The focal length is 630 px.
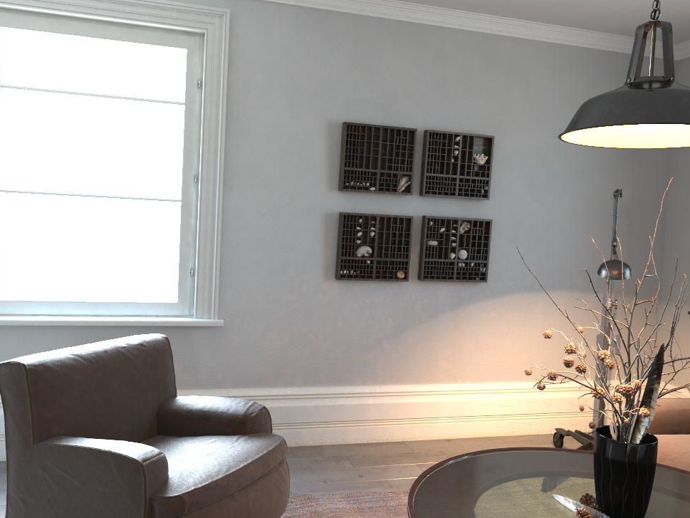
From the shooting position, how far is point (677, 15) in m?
3.84

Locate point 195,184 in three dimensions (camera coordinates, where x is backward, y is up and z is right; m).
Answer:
(-3.70, 0.43, -0.88)

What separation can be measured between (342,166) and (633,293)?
234cm

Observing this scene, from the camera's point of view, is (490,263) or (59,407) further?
(490,263)

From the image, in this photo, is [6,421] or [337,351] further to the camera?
[337,351]

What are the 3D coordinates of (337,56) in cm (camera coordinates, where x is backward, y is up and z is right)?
(-383, 123, -5)

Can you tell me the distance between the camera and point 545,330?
434 centimetres

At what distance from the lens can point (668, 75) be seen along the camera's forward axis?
1.81 meters

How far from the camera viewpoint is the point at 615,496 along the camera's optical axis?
190cm

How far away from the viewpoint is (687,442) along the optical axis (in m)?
2.90

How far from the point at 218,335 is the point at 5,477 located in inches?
50.8

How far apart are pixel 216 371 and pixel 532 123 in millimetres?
2603

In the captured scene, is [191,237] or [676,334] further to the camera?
[676,334]

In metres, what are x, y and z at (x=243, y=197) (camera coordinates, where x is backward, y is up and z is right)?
(-3.73, 0.36, -0.60)

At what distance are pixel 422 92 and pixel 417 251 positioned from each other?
101 centimetres

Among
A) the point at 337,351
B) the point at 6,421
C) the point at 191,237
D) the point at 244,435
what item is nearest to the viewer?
the point at 6,421

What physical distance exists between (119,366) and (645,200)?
145 inches

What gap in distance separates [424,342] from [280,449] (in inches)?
66.3

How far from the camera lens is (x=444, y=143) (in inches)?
158

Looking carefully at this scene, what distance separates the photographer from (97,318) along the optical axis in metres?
3.53

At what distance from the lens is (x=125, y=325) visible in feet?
11.6

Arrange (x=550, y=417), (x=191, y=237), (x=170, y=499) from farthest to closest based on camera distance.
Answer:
(x=550, y=417), (x=191, y=237), (x=170, y=499)

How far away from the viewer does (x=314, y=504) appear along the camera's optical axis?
2.99 m
